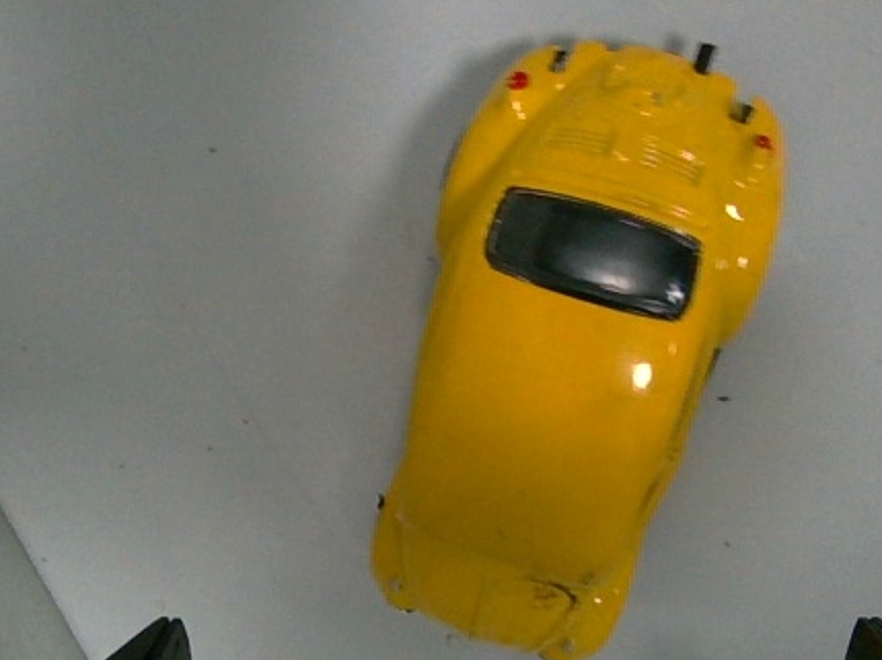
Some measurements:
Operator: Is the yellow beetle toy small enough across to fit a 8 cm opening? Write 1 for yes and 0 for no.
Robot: 1
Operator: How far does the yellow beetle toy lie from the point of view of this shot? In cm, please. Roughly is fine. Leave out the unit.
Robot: 10
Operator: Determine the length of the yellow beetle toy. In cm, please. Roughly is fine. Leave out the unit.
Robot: 9
